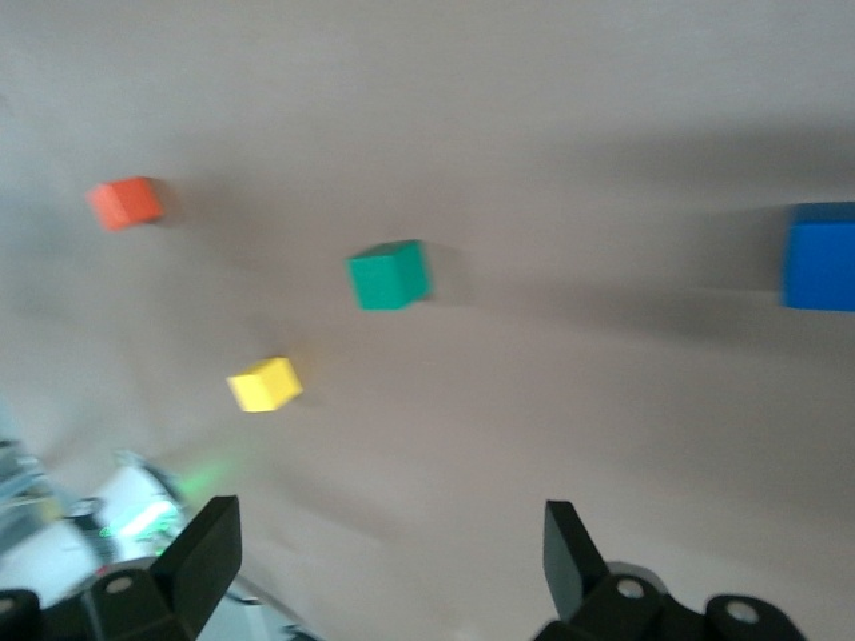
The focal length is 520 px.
Measured left/right from the fingertips, the green cube at x=390, y=277 sits 0.02 m to the left.
With respect to the fingers, the blue block at x=820, y=253 is located on the right.
Projected onto the approach axis, the distance from the fingertips to the green cube at x=390, y=277 comes to 0.28 m.
In the gripper's forward direction, the gap from the tips to the blue block at x=820, y=253 measures 0.12 m.
